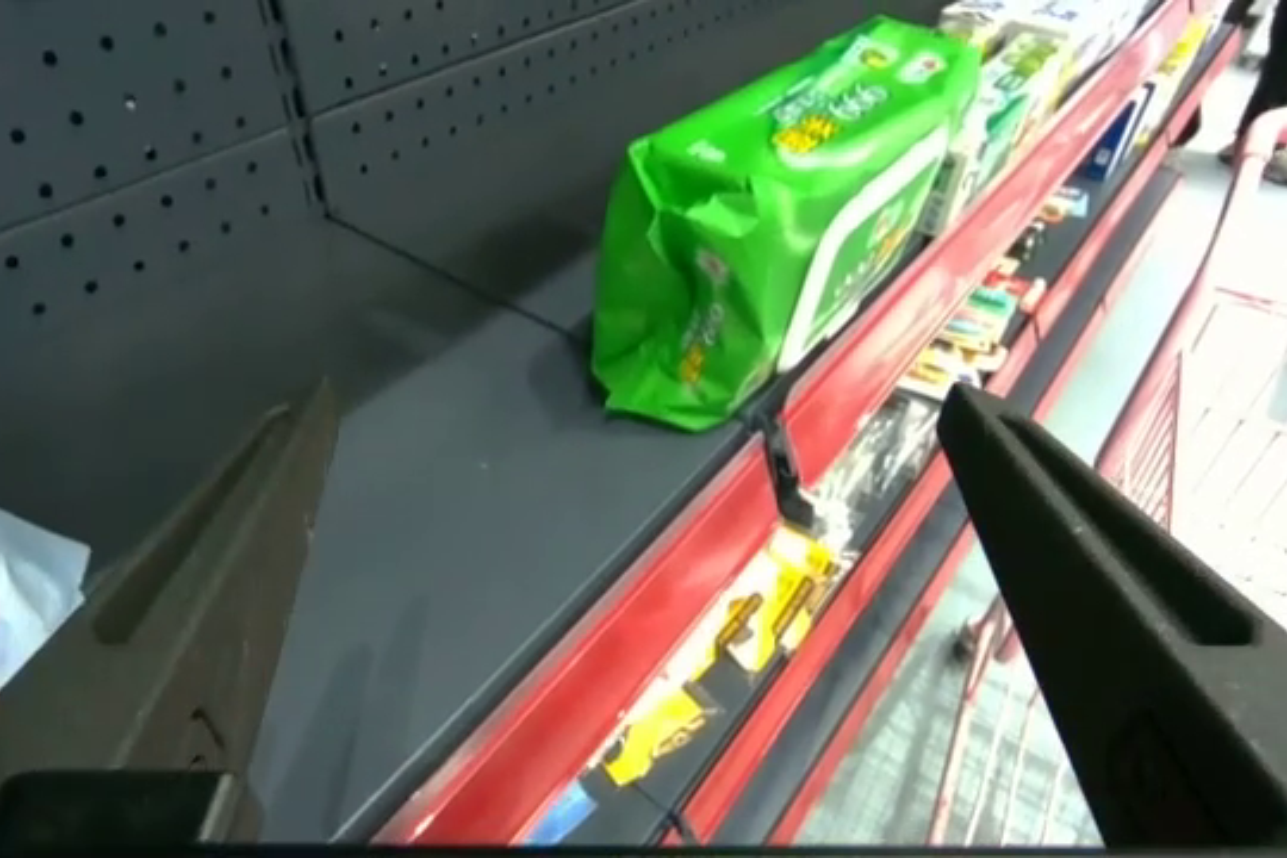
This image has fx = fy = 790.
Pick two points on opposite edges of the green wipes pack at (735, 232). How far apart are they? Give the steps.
Physical size ≈ 21.3 cm
Endpoints: (591, 358), (959, 40)
Size in the image = sqrt((959 - 591)^2 + (358 - 40)^2) = 486 px
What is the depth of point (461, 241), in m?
0.438
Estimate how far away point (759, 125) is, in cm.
29.2
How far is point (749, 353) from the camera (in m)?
0.286
